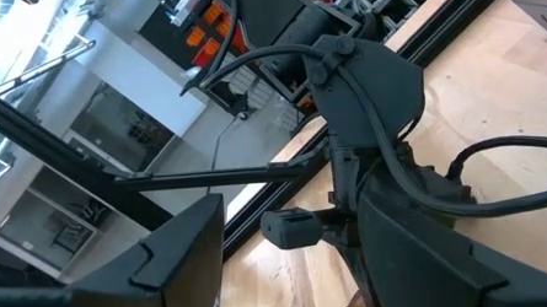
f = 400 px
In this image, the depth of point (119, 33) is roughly 187.2 inches.
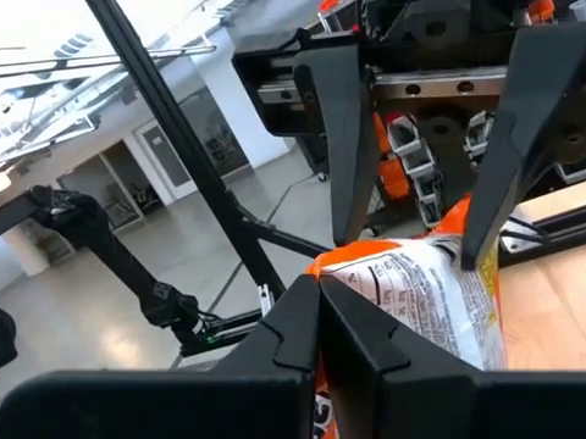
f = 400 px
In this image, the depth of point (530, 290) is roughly 21.8 inches.
